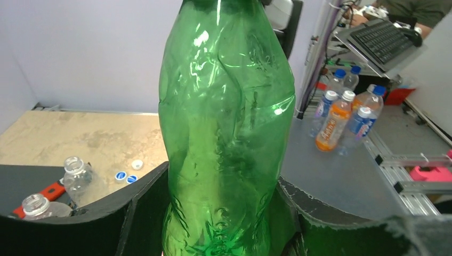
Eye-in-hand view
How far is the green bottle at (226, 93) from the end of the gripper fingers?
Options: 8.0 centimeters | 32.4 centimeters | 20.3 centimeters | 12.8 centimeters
8.0 centimeters
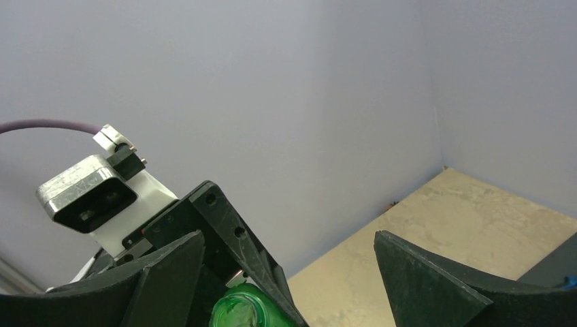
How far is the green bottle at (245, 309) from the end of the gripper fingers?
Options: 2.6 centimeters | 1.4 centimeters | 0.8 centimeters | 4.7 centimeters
4.7 centimeters
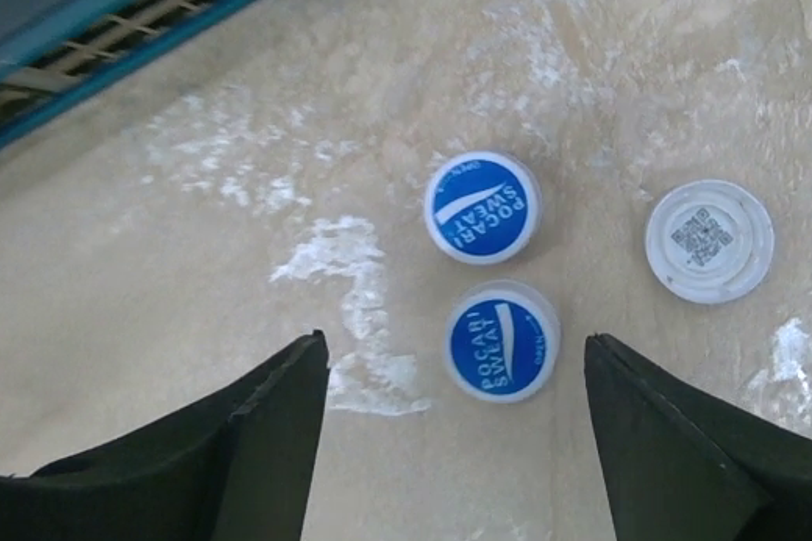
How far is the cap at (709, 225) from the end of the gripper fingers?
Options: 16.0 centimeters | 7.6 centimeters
7.6 centimeters
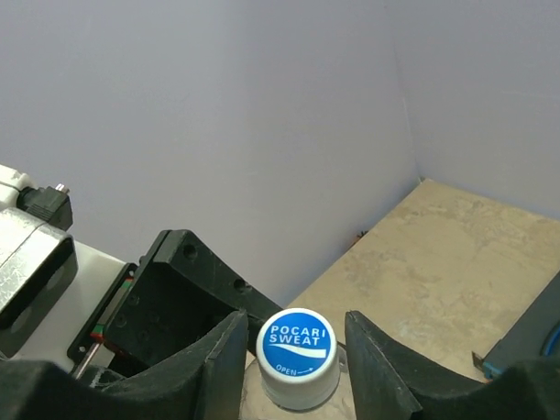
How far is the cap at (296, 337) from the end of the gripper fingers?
0.5 centimeters
